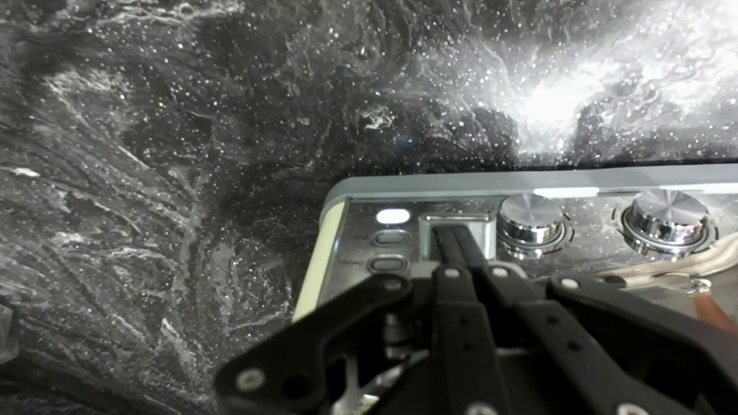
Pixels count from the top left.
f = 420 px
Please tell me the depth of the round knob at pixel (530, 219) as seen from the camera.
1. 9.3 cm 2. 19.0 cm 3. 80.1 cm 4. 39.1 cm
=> 2. 19.0 cm
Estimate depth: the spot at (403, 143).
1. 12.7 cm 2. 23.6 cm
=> 2. 23.6 cm
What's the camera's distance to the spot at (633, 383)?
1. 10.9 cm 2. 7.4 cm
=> 2. 7.4 cm
